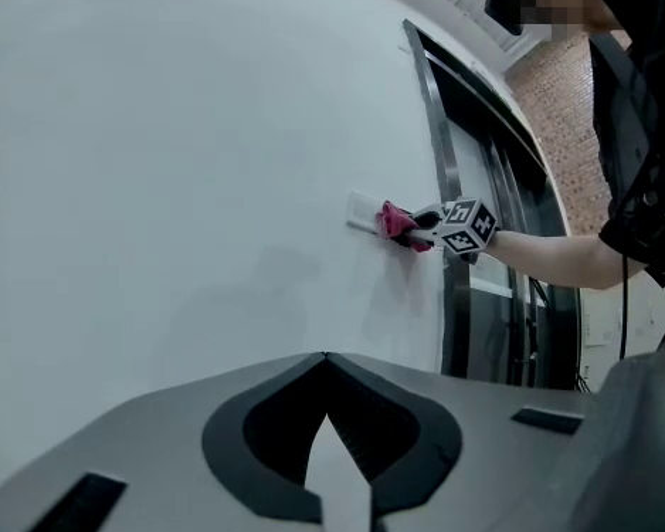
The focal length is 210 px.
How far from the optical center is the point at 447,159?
23.55 inches

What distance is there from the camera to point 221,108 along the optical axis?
0.352 metres

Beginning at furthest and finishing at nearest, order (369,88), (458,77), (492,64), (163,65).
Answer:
(492,64) → (458,77) → (369,88) → (163,65)

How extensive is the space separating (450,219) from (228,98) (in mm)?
525

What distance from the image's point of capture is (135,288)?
0.259 metres

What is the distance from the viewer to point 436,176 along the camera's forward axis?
606 millimetres

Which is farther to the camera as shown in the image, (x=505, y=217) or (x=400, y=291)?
(x=505, y=217)

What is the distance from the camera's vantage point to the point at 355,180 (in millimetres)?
472

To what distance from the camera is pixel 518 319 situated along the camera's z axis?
3.054ft

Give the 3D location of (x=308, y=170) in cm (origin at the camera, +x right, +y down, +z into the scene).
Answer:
(-5.1, -20.1, 42.4)

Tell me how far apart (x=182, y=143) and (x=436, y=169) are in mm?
701

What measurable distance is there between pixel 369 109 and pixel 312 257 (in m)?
0.499

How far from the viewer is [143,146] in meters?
0.276

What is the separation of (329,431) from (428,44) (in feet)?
7.174

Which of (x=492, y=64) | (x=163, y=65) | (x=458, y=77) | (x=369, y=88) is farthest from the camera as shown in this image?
(x=492, y=64)

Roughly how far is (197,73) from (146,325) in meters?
0.540

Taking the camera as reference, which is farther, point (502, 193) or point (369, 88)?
point (502, 193)

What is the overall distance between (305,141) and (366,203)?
0.201 meters

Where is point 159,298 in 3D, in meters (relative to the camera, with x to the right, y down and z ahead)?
(-0.260, 0.057, 0.275)

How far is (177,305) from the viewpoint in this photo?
11.28 inches

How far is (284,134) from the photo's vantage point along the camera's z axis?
41.1cm

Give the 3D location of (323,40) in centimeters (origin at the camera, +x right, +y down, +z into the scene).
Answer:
(-2.8, -81.5, 52.9)

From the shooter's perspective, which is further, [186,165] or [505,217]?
[505,217]
